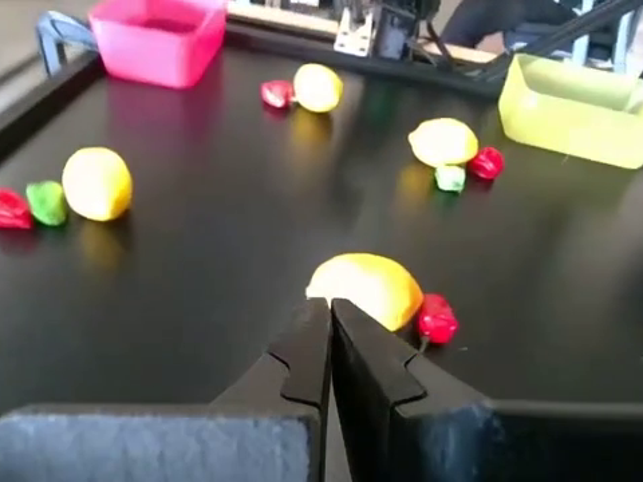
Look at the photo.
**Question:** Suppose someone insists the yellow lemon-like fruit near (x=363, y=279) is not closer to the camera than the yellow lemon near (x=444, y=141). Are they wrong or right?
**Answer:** wrong

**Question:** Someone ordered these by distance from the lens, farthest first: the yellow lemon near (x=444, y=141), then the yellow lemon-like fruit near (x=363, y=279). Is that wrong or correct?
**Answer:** correct

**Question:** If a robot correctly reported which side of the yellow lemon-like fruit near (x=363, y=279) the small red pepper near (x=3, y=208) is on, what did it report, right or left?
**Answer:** left

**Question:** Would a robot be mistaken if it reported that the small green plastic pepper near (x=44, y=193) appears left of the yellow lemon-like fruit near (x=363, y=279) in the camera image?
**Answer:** no

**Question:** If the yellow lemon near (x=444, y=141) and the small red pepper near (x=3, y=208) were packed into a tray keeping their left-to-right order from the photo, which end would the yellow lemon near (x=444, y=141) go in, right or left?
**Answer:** right

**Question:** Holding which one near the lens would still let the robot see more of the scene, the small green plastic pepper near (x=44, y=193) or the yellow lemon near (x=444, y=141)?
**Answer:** the small green plastic pepper

